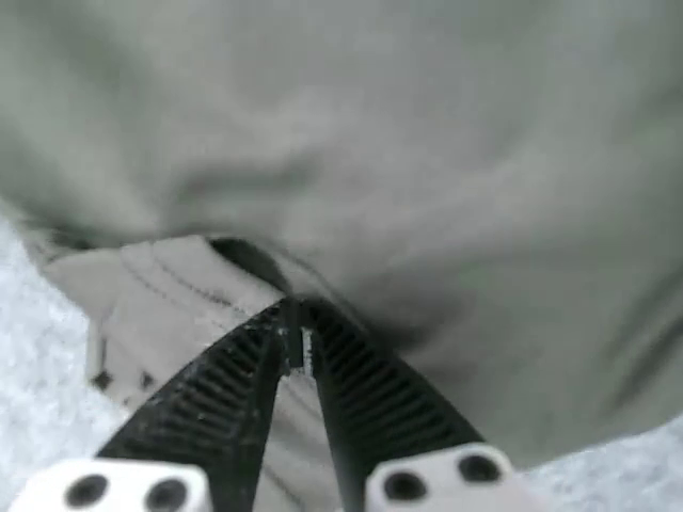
Prompt: I want to know how far the spot at (x=231, y=91) is from the camera.
(A) 18.4 centimetres
(B) 10.6 centimetres
Response: B

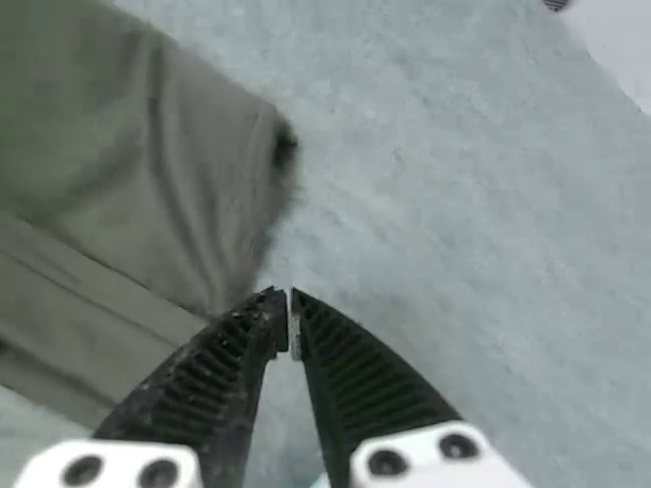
Prompt: I want to know how far the spot at (x=282, y=253) is from the camera.
(A) 37.4 centimetres
(B) 18.9 centimetres
(C) 26.6 centimetres
Response: C

